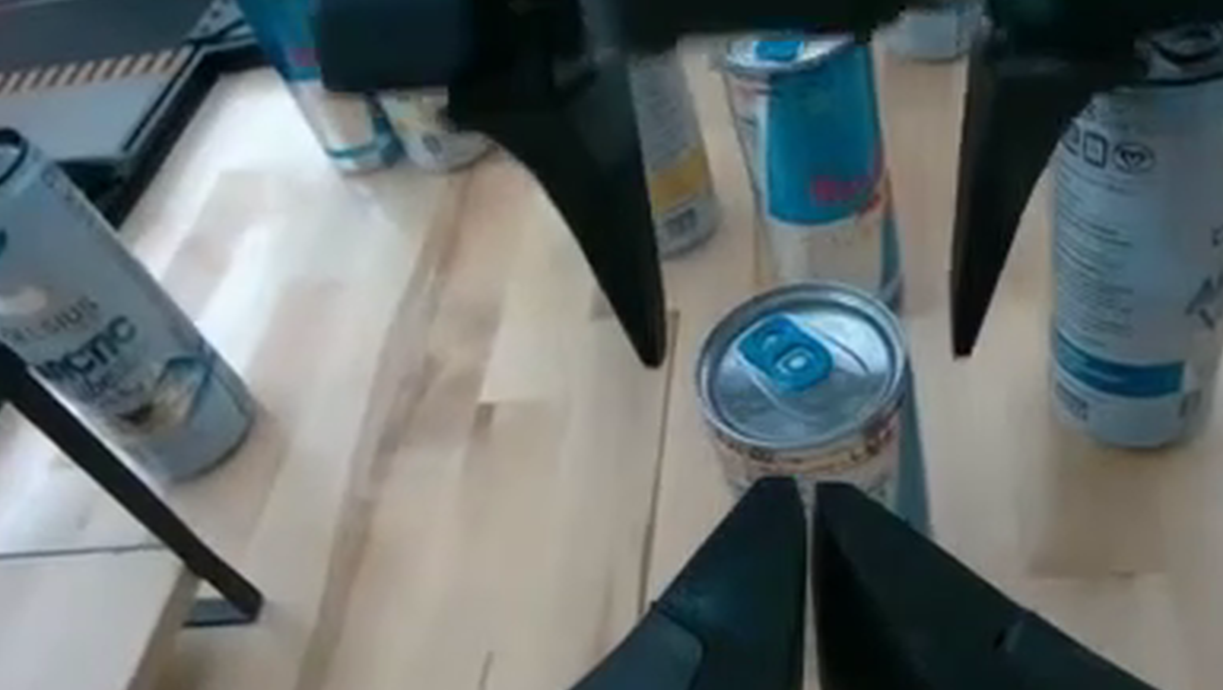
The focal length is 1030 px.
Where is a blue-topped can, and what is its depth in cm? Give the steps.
Position in the image: (805, 93)
Endpoints: (755, 182), (884, 163)
Apparent span = sqrt((884 - 755)^2 + (182 - 163)^2) = 130 px
Real span ≈ 4.7 cm
Distance = focal length * real span / apparent span = 1030 * 4.7 / 130 = 37.2 cm
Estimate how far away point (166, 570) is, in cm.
36.7
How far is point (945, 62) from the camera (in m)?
0.538
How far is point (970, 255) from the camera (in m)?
0.227
